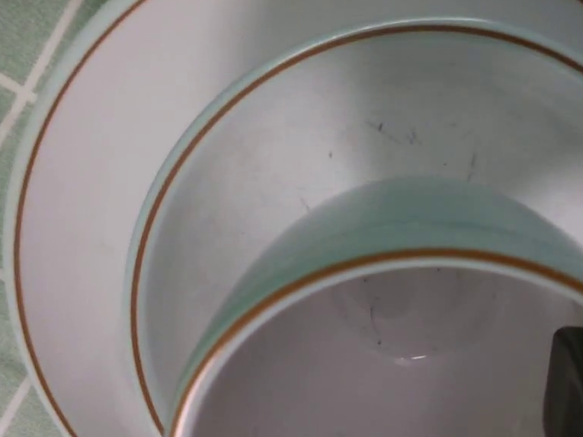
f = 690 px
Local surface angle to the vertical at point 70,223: 69°
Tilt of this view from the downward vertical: 12°
